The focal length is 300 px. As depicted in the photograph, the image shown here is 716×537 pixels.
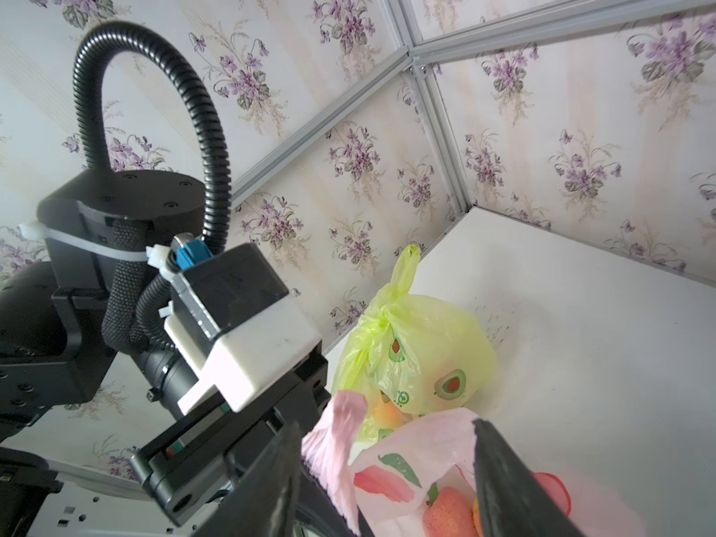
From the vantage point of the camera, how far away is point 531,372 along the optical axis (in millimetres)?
470

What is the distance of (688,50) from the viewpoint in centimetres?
31.5

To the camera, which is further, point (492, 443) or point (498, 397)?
point (498, 397)

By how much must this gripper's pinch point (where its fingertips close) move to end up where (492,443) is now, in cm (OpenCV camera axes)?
(2.8, -0.5, -1.5)

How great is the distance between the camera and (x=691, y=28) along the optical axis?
0.994ft

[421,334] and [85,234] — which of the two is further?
[421,334]

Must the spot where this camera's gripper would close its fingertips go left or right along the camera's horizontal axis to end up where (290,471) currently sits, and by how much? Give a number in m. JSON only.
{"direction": "left", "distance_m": 0.028}

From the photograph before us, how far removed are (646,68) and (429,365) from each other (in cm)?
45.6

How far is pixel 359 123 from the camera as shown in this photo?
64.3cm

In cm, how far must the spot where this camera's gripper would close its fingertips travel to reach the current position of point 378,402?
41.0

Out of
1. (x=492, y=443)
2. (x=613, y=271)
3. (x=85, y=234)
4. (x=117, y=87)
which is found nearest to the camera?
(x=492, y=443)

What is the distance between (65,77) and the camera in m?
0.44

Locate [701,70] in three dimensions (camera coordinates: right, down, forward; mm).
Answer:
(401, -216, 316)

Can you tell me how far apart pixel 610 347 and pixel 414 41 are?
63.0 cm

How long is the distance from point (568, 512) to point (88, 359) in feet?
1.64

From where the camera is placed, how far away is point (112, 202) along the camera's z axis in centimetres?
15.3

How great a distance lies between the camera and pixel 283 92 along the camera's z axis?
1.847 ft

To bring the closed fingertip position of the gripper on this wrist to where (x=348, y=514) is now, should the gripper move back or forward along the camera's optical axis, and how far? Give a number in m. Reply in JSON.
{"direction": "forward", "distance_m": 0.049}

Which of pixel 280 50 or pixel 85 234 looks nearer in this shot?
pixel 85 234

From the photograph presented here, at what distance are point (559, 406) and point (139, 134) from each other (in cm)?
74.7

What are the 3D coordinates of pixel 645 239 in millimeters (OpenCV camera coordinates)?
(508, -48, 488)

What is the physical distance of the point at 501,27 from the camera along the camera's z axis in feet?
1.43

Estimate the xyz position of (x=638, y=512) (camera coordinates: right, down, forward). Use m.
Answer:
(0.324, 0.263, 0.321)

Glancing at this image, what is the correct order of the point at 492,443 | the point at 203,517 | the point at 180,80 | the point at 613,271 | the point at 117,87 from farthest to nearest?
the point at 613,271 > the point at 117,87 > the point at 203,517 > the point at 180,80 > the point at 492,443

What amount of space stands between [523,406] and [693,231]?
366mm

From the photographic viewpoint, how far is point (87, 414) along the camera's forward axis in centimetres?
61.3

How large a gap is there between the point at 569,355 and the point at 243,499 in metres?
0.54
